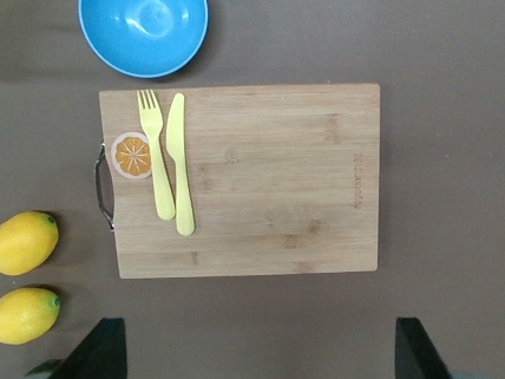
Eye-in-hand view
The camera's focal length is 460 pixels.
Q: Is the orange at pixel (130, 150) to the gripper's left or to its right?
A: Left.
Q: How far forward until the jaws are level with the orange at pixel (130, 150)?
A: 381 mm.
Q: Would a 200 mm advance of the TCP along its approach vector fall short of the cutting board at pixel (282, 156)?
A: Yes.
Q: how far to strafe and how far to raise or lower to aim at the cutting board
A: 0 mm right / 26 mm up.
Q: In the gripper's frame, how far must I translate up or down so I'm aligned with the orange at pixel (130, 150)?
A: 34 mm up.
